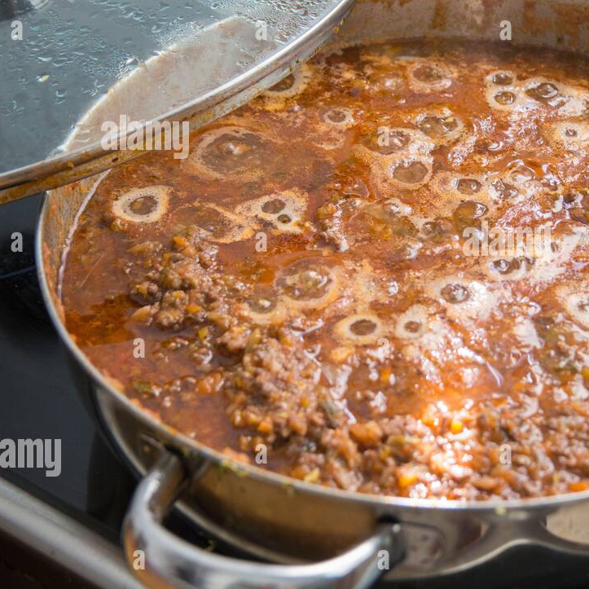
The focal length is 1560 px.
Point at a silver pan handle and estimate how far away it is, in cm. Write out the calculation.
Pixel: (230, 572)
Endpoints: (124, 532), (375, 578)
Apparent size = √((375 - 124)² + (578 - 532)²) = 255 px
True size ≈ 8.2 cm
Distance from the camera = focal length × true size / apparent size = 1560 × 8.2 / 255 = 50.2 cm
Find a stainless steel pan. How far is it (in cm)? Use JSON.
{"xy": [490, 525], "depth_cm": 51.2}
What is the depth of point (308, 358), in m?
0.629
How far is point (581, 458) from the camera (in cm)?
58.7
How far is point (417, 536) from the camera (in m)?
0.520
